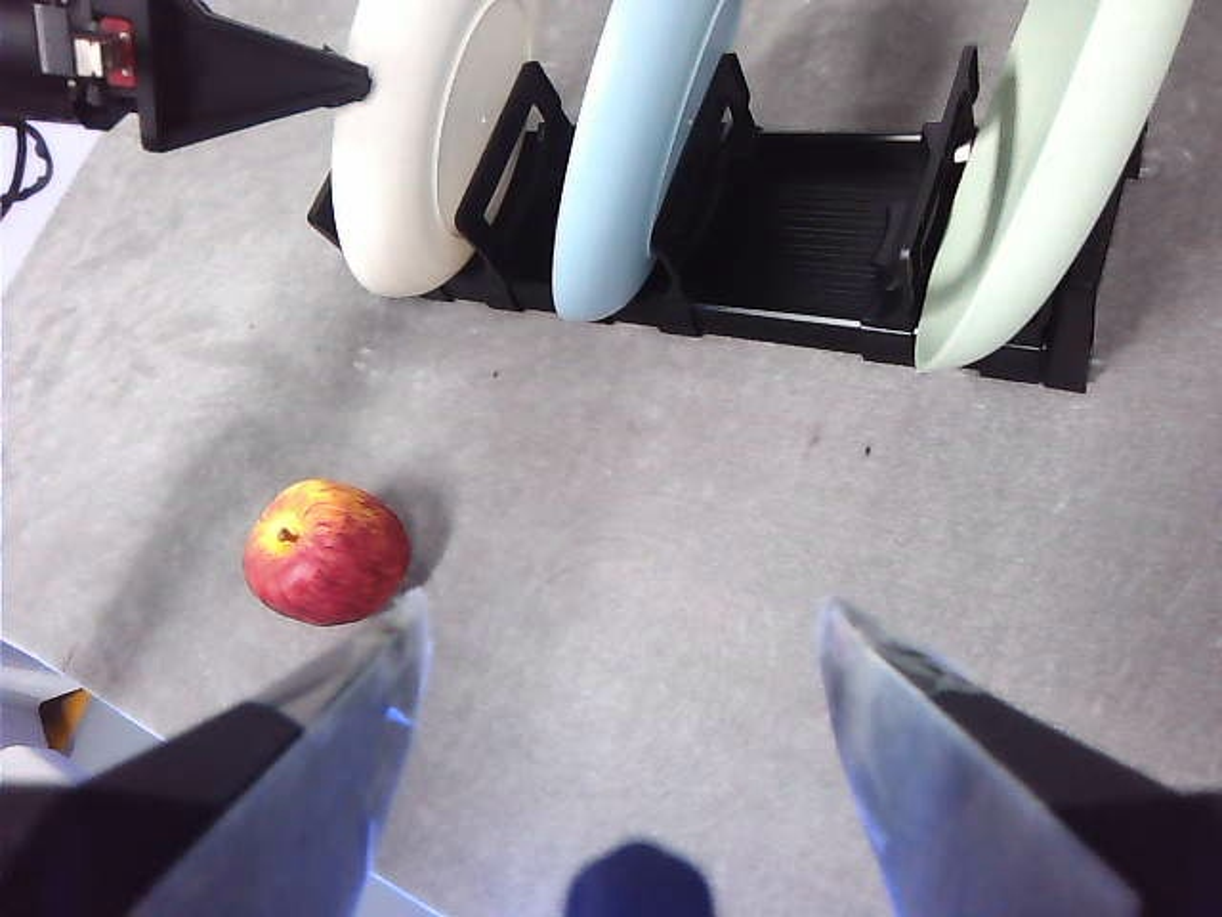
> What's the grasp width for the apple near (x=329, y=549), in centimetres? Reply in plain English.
Close to 7.5 cm.
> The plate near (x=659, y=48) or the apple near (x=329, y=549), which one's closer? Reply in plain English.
The plate sits closer.
